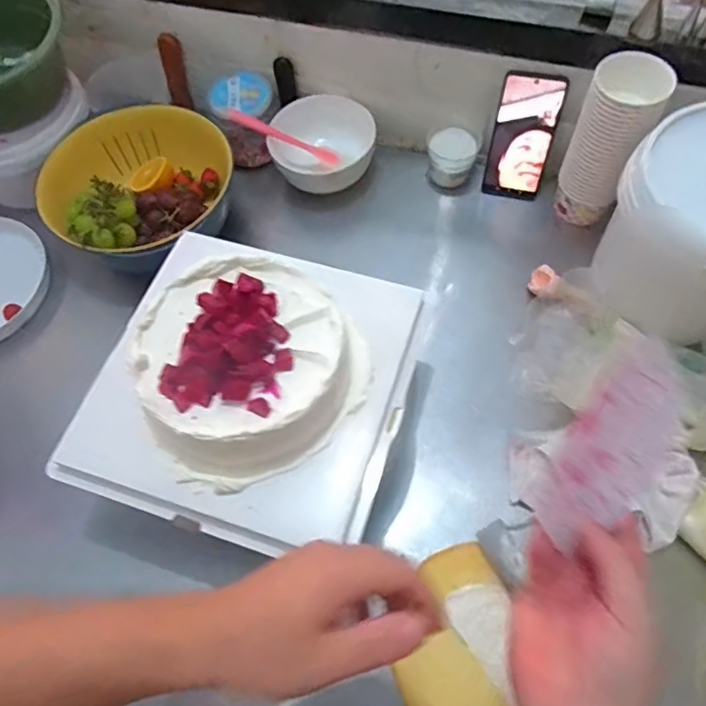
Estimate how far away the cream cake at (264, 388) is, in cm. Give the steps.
Edges: (151, 436), (351, 323)
True span across the view ~ 20.4 cm
Span in pixels = sqrt((351 - 151)**2 + (436 - 323)**2) = 230 px
Focal length ~ 570 px
Distance = focal length * true span / span in pixels = 570 * 20.4 / 230 = 50.6 cm
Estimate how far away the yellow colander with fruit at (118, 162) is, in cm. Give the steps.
Edges: (36, 180), (230, 180)
True span across the view ~ 25.8 cm
Span in pixels = 230 - 36 = 194 px
Distance = focal length * true span / span in pixels = 570 * 25.8 / 194 = 75.8 cm
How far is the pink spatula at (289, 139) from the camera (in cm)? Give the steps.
Edges: (226, 111), (339, 162)
True span across the view ~ 17.8 cm
Span in pixels = sqrt((339 - 226)**2 + (162 - 111)**2) = 124 px
Distance = focal length * true span / span in pixels = 570 * 17.8 / 124 = 81.8 cm
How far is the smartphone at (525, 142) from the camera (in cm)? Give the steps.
Edges: (538, 73), (510, 197)
True span across the view ~ 16.8 cm
Span in pixels = sqrt((538 - 510)**2 + (197 - 73)**2) = 127 px
Distance = focal length * true span / span in pixels = 570 * 16.8 / 127 = 75.4 cm
